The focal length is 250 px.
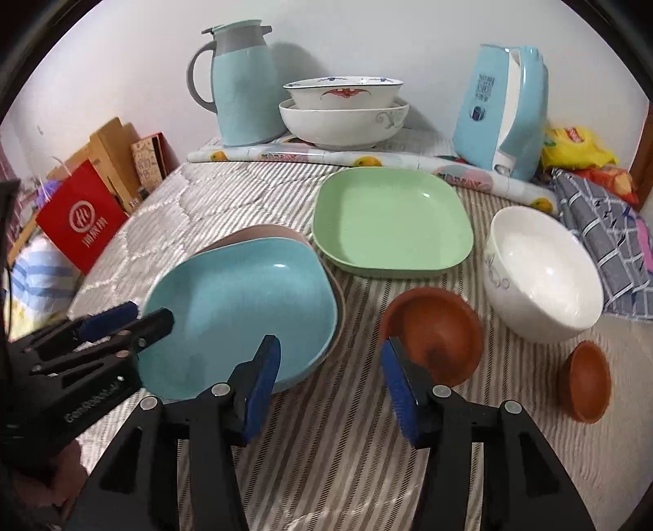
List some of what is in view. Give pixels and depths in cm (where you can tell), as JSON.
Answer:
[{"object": "blue thermos jug", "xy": [240, 86], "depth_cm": 29.6}, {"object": "white bowl", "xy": [543, 273], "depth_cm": 17.3}, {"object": "checked cloth", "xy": [604, 237]}, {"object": "green plate", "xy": [392, 220], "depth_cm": 25.0}, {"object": "blue kettle", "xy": [501, 114], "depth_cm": 21.4}, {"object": "small brown bowl", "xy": [587, 379]}]

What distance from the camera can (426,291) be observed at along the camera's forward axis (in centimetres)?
16.8

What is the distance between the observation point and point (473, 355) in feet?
0.457

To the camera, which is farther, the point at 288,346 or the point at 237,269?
the point at 237,269

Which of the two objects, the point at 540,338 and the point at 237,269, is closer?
the point at 540,338

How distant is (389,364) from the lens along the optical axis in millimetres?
100

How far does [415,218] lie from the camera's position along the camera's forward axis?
9.84 inches

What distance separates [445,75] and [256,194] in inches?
15.17

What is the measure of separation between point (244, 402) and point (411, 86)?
1.642 ft

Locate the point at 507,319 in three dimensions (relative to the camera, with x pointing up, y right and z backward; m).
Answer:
(-0.030, 0.127, -0.148)

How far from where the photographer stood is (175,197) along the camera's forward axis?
0.324m

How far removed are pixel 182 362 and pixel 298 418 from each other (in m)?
0.096

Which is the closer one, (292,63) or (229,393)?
(229,393)

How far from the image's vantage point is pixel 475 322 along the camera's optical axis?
150 millimetres

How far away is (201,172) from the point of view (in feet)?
1.169

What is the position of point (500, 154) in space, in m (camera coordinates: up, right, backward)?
(0.164, 0.224, -0.248)

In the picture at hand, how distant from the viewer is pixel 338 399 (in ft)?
0.510

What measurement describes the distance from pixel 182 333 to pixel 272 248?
10.3cm
